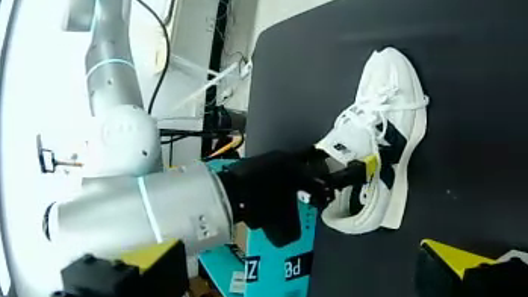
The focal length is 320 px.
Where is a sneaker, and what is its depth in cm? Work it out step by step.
Position in the image: (383, 126)
Edge pixels: (346, 231), (394, 50)
Size in pixels = √((394 − 346)² + (231 − 50)²) = 187 px
Real size ≈ 27.7 cm
Depth = focal length × real size / size in pixels = 320 × 27.7 / 187 = 47.4 cm
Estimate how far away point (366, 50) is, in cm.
56.2
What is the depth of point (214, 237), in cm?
30.4
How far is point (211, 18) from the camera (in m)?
3.402
